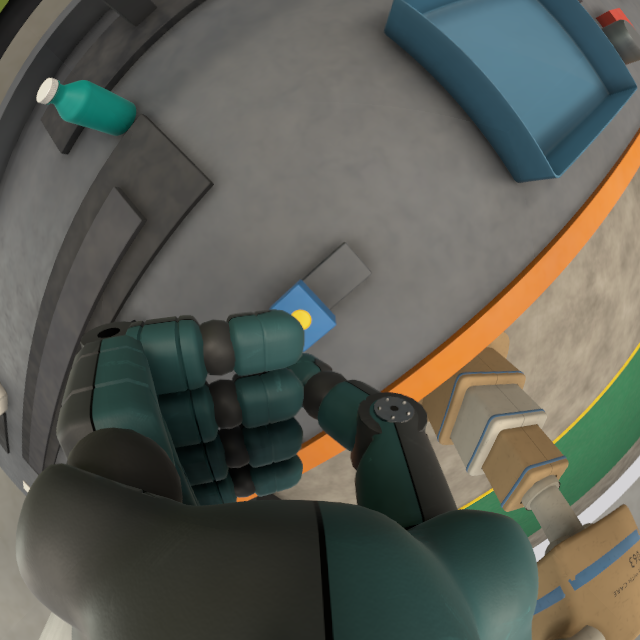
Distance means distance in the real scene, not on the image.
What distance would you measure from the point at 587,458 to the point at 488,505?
4.562 feet

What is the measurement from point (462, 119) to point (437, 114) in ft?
0.127

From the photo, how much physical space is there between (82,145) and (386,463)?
590 mm

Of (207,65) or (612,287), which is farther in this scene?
(612,287)

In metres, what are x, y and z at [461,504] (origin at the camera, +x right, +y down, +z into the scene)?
(1.236, 1.612, 1.826)

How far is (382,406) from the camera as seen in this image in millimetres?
114

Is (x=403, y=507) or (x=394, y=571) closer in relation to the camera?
(x=394, y=571)

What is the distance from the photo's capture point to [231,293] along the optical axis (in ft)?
1.200

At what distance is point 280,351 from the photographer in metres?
0.107

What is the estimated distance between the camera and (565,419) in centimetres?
153.7

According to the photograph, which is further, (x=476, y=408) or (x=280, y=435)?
(x=476, y=408)

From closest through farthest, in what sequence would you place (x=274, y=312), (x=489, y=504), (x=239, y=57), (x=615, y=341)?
(x=274, y=312) < (x=239, y=57) < (x=615, y=341) < (x=489, y=504)

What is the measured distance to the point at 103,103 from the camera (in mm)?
200

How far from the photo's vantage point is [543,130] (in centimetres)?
26.2

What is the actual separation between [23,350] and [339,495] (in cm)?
200.1

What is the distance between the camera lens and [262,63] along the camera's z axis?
0.845 feet

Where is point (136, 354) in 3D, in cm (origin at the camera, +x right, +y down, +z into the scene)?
(-5.6, 1.1, 7.1)

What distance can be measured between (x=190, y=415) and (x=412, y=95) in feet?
1.369

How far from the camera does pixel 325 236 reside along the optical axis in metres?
0.339

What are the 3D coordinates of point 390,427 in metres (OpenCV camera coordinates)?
(0.028, 0.043, 0.103)

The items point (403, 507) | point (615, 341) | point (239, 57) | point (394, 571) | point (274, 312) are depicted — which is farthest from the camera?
point (615, 341)

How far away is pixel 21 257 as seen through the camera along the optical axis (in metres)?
0.343

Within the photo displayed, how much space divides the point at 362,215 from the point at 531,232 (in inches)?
10.60
